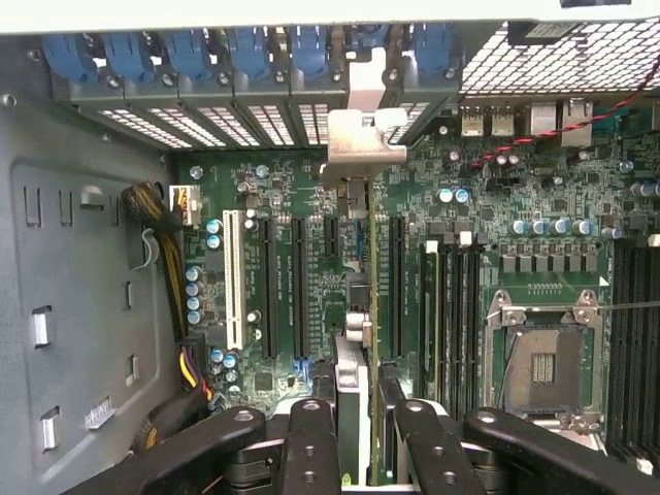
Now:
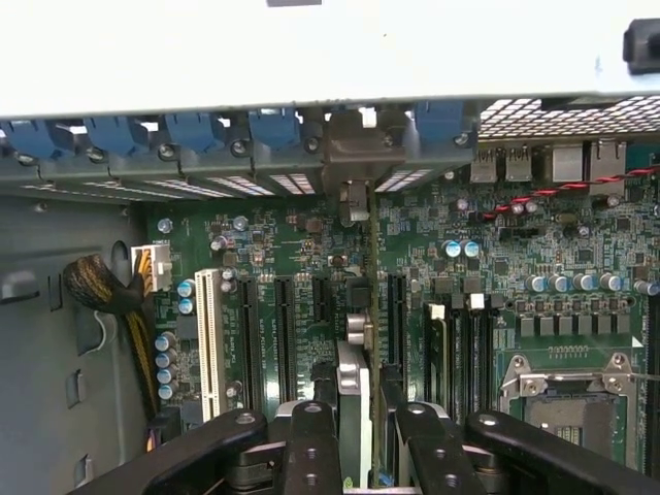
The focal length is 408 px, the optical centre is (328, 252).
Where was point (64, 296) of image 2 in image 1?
[120, 216]
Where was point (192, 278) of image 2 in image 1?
[219, 218]
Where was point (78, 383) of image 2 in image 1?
[129, 292]
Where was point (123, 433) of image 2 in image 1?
[159, 348]
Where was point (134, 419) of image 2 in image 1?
[167, 338]
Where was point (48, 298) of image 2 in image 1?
[110, 215]
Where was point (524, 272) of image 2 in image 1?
[507, 218]
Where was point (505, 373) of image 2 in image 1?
[490, 306]
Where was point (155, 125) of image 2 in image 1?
[214, 57]
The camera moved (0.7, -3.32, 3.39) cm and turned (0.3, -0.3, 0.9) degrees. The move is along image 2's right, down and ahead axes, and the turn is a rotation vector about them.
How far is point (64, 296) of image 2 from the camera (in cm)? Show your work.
Match in image 1: (120, 216)
Lens distortion: small
With the camera's turn undone = (120, 216) rotated by (-0.3, 0.3, -0.9) degrees = (122, 221)
Parallax in y = 221 - 296 = -75 px
Pixels from centre = 221 - 252 = -31 px
Depth = (focal length * move down - pixels from centre * move ahead) / parallax = (408 * (-3.32) - (-31) * 3.39) / (-75) = (-1354.56 - (-105.09)) / (-75) = -1249.47 / (-75) = 16.7 cm
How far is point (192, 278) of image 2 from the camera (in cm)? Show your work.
Match in image 1: (219, 218)
Lens distortion: small
With the camera's turn undone = (219, 218) rotated by (-0.3, 0.3, -0.9) degrees = (221, 222)
Parallax in y = 222 - 278 = -56 px
Pixels from centre = 222 - 252 = -30 px
Depth = (focal length * move down - pixels from centre * move ahead) / parallax = (408 * (-3.32) - (-30) * 3.39) / (-56) = (-1354.56 - (-101.7)) / (-56) = -1252.86 / (-56) = 22.4 cm
